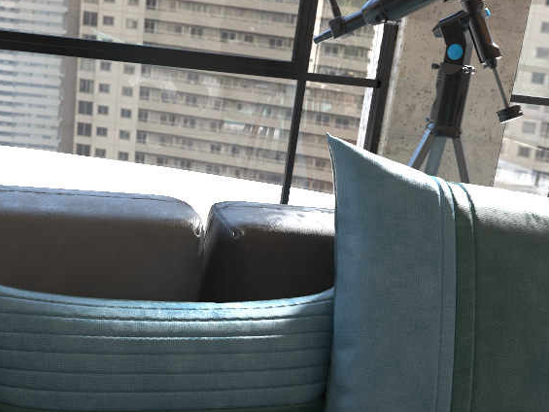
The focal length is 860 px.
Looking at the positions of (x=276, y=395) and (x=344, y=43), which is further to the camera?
(x=344, y=43)

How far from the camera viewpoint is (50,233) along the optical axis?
1258mm

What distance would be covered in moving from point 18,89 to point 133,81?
14.6 inches

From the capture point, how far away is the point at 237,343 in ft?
3.98

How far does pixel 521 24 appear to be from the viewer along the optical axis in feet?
10.3

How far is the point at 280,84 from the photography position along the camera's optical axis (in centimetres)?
298

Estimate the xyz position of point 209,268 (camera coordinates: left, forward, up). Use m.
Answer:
(0.11, 1.43, -0.10)

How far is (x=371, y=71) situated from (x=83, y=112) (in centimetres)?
102

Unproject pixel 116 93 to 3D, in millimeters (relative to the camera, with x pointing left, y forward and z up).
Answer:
(521, 2809, 369)

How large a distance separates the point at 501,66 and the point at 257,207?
1931 millimetres

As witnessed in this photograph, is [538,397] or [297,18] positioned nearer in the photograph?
[538,397]

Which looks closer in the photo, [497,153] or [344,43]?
[344,43]

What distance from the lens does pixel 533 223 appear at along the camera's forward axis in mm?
1316

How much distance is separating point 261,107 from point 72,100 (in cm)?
65

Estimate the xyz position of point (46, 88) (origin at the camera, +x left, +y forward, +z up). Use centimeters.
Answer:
(73, 273, 38)

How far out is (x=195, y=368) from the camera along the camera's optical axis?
3.87 ft

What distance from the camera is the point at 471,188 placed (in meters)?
1.35

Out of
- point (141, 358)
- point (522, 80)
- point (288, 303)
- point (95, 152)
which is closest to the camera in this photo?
point (141, 358)

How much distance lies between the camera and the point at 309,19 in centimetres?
295

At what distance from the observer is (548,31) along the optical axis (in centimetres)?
325

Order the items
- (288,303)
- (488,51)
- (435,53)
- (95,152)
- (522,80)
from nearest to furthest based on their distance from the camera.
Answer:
1. (288,303)
2. (488,51)
3. (95,152)
4. (435,53)
5. (522,80)

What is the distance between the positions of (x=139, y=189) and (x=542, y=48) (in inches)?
61.9

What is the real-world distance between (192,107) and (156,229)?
1631mm
